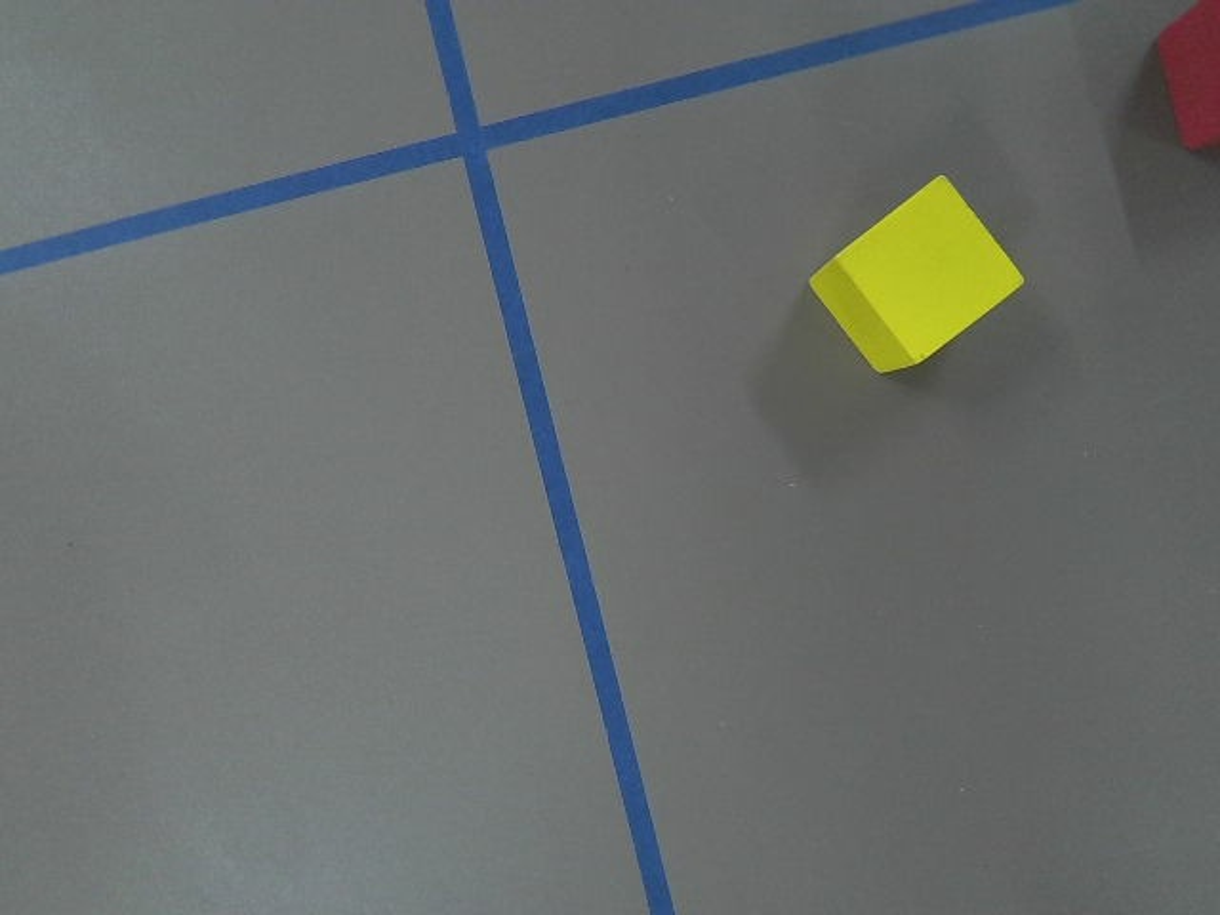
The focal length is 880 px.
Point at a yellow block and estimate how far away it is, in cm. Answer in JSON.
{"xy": [917, 273], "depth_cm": 31.9}
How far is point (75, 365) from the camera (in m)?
0.374
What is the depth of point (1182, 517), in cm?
37.1
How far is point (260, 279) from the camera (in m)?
0.372
